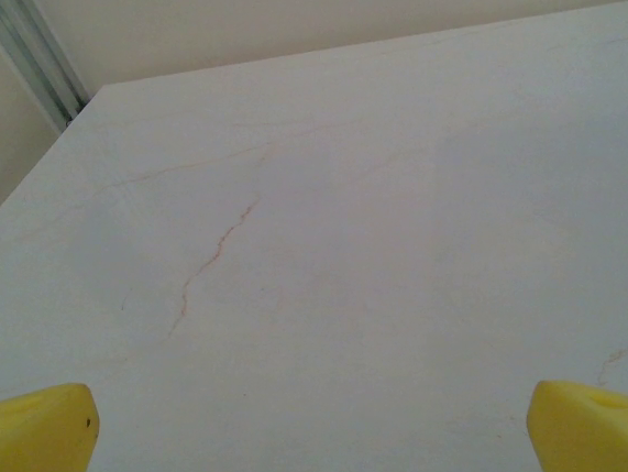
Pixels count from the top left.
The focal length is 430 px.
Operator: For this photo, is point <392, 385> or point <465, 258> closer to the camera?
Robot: point <392, 385>
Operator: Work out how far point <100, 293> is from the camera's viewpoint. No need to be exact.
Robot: 235 millimeters
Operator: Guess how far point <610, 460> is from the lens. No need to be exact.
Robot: 70 millimeters
